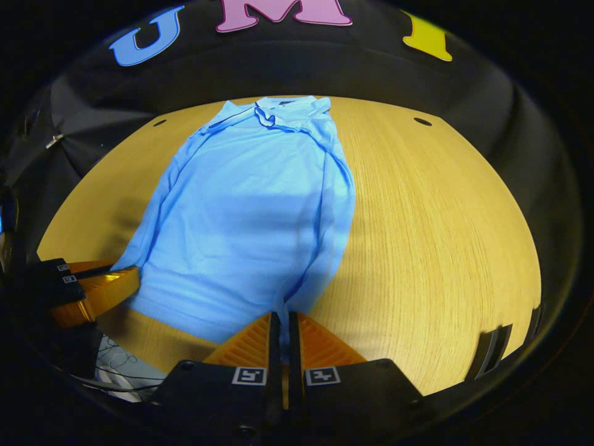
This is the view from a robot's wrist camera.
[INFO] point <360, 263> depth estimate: 16.0 centimeters
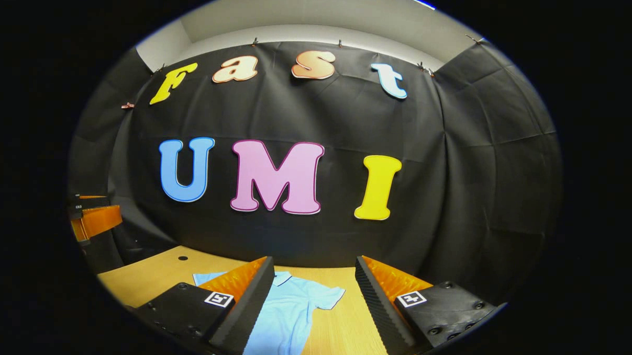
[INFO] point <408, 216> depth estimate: 68.3 centimeters
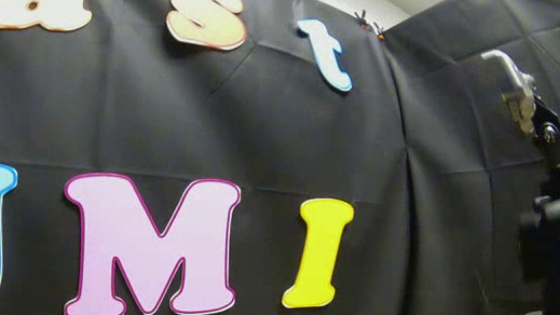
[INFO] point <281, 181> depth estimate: 81.5 centimeters
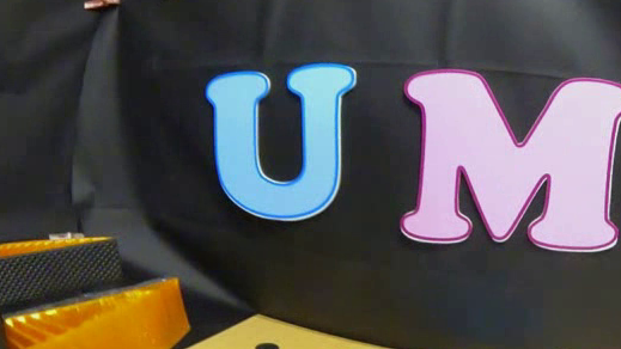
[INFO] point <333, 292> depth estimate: 75.9 centimeters
